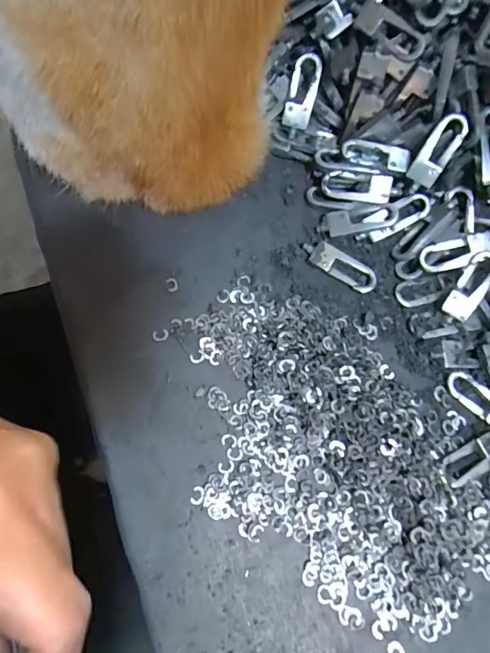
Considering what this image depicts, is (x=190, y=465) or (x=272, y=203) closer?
(x=190, y=465)

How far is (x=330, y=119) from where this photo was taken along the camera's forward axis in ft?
0.858

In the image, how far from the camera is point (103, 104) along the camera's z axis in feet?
0.568

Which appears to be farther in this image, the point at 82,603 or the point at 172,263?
the point at 172,263

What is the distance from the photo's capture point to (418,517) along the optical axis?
0.693 ft

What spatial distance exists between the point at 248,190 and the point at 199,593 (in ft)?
0.689

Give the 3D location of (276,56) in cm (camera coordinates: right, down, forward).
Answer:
(1.8, -15.7, 25.6)

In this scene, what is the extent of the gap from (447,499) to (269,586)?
0.095m

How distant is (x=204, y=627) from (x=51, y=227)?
21.2cm

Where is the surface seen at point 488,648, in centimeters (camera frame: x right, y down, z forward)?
(11.2, 14.8, 20.3)

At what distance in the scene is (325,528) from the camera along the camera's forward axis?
0.210 m

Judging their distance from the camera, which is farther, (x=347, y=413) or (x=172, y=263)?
(x=172, y=263)

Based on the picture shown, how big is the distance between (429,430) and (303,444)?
6.7cm

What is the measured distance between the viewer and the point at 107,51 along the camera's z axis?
156mm

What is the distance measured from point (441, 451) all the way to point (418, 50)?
0.210 m

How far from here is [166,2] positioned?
0.143 metres

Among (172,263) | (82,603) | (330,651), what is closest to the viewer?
(82,603)

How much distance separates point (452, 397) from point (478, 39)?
18.6cm

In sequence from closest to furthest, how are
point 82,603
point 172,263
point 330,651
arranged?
point 82,603 < point 330,651 < point 172,263

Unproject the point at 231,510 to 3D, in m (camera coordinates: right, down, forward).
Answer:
(-0.007, 0.088, 0.210)

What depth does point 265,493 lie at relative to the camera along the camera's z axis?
0.214m

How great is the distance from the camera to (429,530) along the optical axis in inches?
8.29

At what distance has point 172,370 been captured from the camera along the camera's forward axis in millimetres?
228
